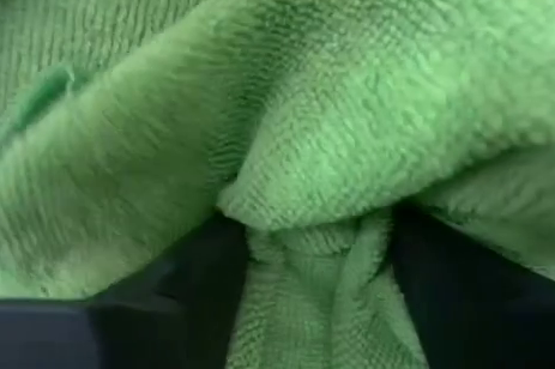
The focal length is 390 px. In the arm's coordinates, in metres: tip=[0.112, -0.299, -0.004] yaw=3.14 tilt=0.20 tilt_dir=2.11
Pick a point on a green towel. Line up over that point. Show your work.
Green towel: pixel (317, 255)
Going straight down, the gripper lands at: (324, 224)
Gap right in the image ~ -0.005 m
Gap up in the image ~ 0.005 m (measured parallel to the ground, though from here the point appears below the landing spot)
Image right, in the arm's axes = (cos(yaw), sin(yaw)) = (cos(3.14), sin(3.14)) = (-1.000, 0.002)
Image up, in the arm's axes = (-sin(yaw), cos(yaw)) = (-0.002, -1.000)
Move = gap right * image right + gap up * image up = -0.005 * (-1.000, 0.002) + 0.005 * (-0.002, -1.000) = (0.005, -0.005) m
Goal = tip + move = (0.112, -0.299) + (0.005, -0.005) = (0.117, -0.304) m
Distance to move = sqrt(0.005**2 + (-0.005)**2) = 0.007 m
Lined up to begin with (within 0.02 m)? 0.007 < 0.02, so yes
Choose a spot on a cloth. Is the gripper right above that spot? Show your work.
Cloth: pixel (299, 94)
Going straight down, the gripper lands at: (324, 224)
Gap right in the image ~ -0.008 m
Gap up in the image ~ 0.041 m
Image right, in the arm's axes = (cos(yaw), sin(yaw)) = (cos(3.14), sin(3.14)) = (-1.000, 0.002)
Image up, in the arm's axes = (-sin(yaw), cos(yaw)) = (-0.002, -1.000)
Move = gap right * image right + gap up * image up = -0.008 * (-1.000, 0.002) + 0.041 * (-0.002, -1.000) = (0.008, -0.041) m
Goal = tip + move = (0.112, -0.299) + (0.008, -0.041) = (0.120, -0.340) m
Distance to move = sqrt(0.008**2 + (-0.041)**2) = 0.042 m
Lined up (within 0.02 m)? 0.042 >= 0.02, so no
